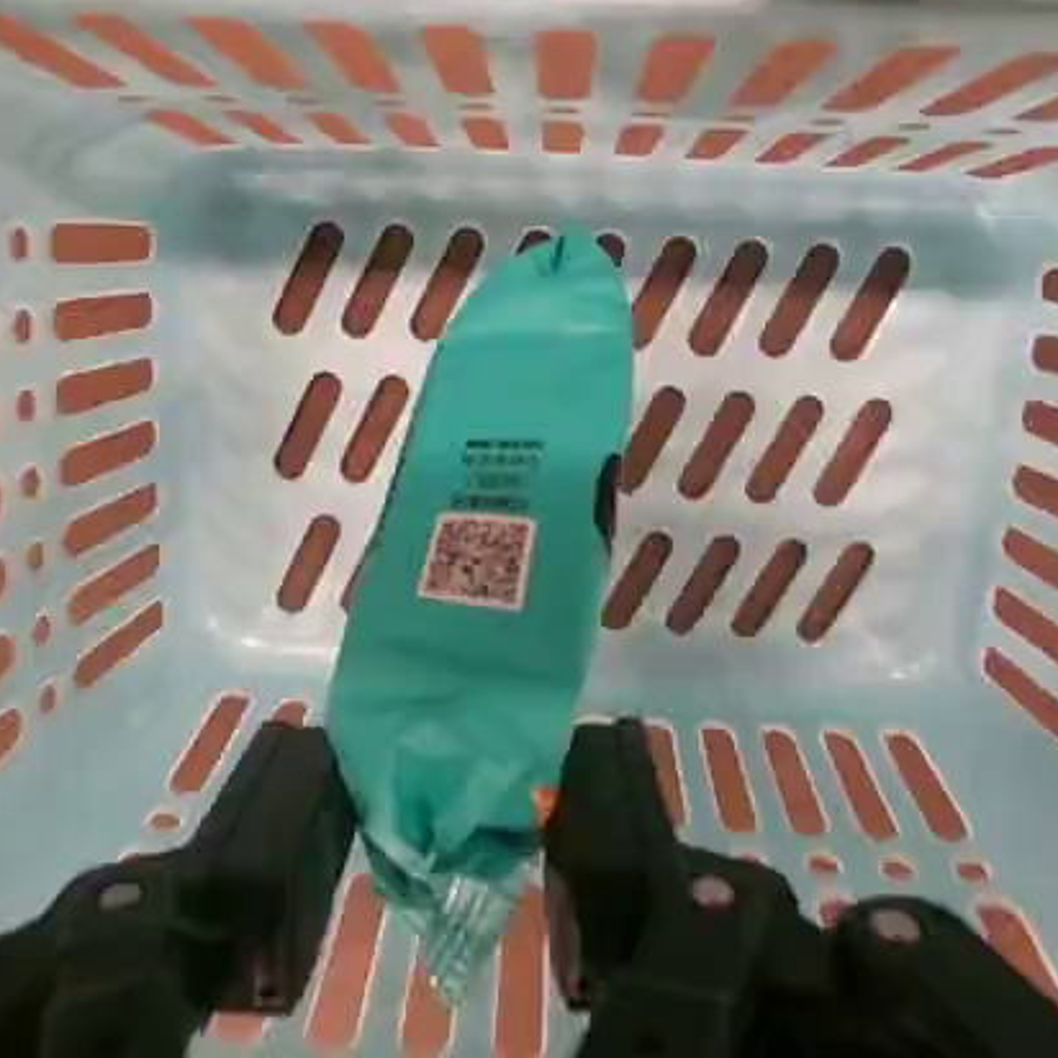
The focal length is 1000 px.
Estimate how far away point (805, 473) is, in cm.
31.7
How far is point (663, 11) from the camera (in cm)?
14.1
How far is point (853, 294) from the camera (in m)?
0.304
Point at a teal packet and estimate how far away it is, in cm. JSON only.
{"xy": [471, 633], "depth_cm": 12.9}
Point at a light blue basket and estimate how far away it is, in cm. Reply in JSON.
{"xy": [106, 196], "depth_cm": 26.1}
